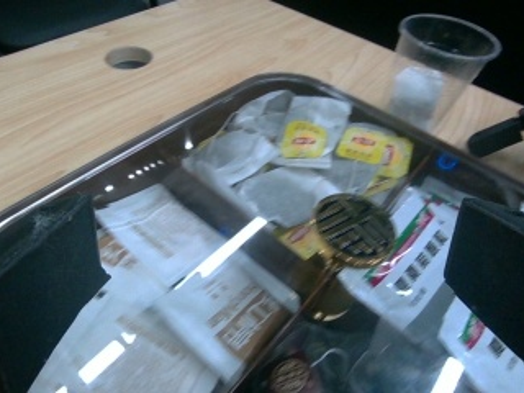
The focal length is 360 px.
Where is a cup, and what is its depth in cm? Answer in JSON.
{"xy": [431, 92], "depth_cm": 27.4}
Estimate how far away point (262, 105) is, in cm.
25.5
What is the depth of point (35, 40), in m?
0.72
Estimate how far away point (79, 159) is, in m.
0.28
